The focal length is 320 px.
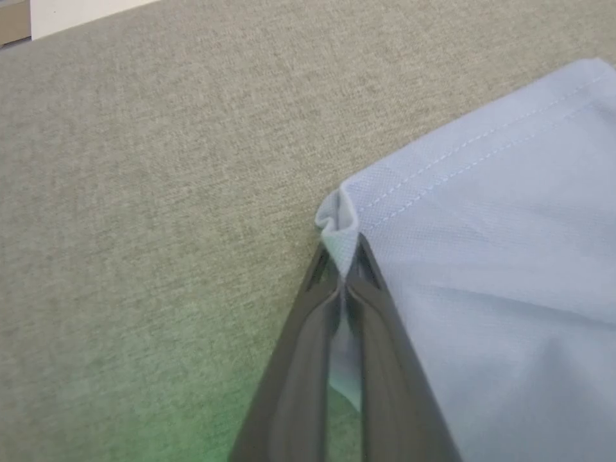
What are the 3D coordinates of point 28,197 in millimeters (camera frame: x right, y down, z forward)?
(-87, -10, 100)

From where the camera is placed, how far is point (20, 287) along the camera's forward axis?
0.304 feet

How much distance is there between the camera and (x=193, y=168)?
98 mm

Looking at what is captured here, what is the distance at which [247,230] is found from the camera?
0.091m

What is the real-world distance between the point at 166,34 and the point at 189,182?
63 millimetres

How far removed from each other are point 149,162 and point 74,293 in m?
0.043

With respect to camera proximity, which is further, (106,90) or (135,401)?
(106,90)

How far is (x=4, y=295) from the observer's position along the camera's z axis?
3.64 inches

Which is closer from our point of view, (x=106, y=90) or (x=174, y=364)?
(x=174, y=364)

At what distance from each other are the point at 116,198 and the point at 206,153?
30 mm

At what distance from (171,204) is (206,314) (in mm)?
34

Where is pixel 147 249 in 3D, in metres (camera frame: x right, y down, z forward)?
(-0.045, 0.005, 0.092)

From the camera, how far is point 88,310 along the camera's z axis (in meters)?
0.089

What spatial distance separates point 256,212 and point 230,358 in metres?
0.040

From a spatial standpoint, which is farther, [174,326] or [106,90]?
[106,90]

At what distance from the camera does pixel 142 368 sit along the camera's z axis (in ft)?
0.275

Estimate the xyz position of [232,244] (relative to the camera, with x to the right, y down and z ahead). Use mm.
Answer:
(-21, 4, 90)

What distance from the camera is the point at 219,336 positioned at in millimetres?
84

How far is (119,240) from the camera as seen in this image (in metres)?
0.093

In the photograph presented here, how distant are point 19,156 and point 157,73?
52mm

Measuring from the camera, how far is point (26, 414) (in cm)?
8.5
